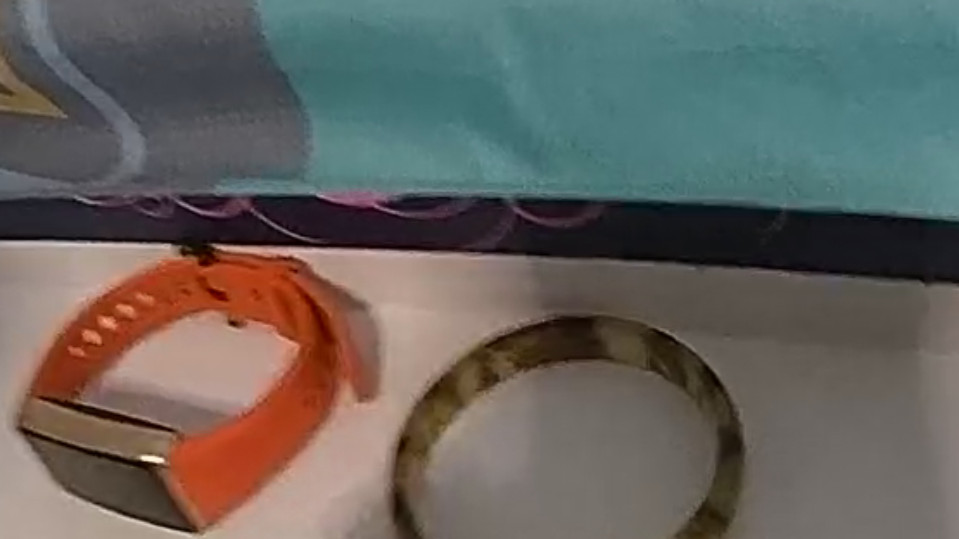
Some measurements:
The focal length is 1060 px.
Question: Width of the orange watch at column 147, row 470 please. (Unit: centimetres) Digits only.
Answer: 6.6

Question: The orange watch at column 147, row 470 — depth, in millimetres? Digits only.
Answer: 189

